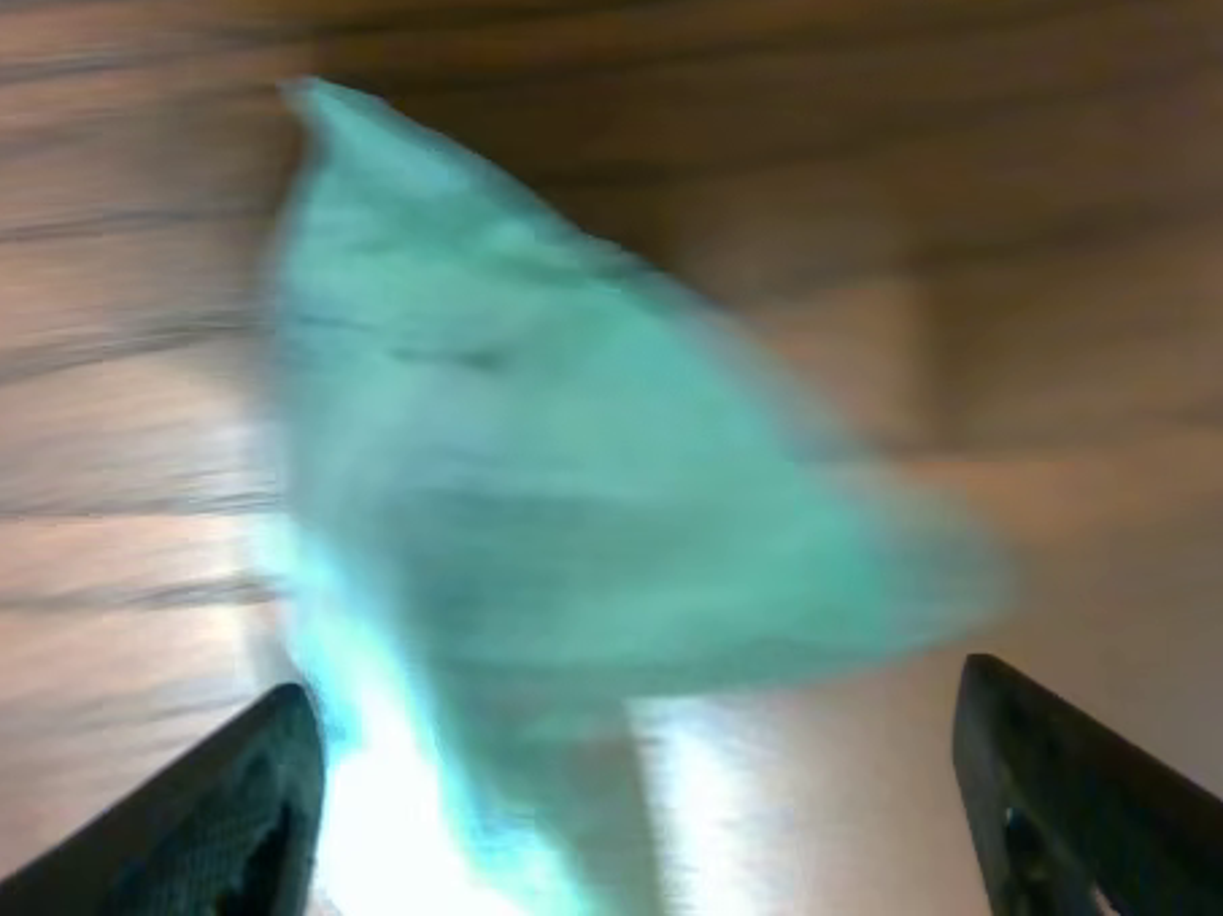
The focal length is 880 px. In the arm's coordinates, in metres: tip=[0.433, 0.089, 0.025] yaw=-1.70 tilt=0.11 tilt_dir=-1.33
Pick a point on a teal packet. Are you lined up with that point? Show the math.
Teal packet: pixel (562, 547)
Where the gripper would land: (589, 574)
Offset right in the picture ~ -0.004 m
Offset up in the picture ~ 0.005 m
Picture right, in the arm's axes = (cos(yaw), sin(yaw)) = (cos(-1.70), sin(-1.70)) = (-0.129, -0.992)
Picture up, in the arm's axes = (-sin(yaw), cos(yaw)) = (0.992, -0.129)
Move = offset right * picture right + offset up * picture up = -0.004 * (-0.129, -0.992) + 0.005 * (0.992, -0.129) = (0.005, 0.003) m
New position = tip + move = (0.433, 0.089) + (0.005, 0.003) = (0.438, 0.092) m
Length of the move = sqrt(0.005**2 + 0.003**2) = 0.006 m
Lined up (within 0.02 m)? 0.006 < 0.02, so yes
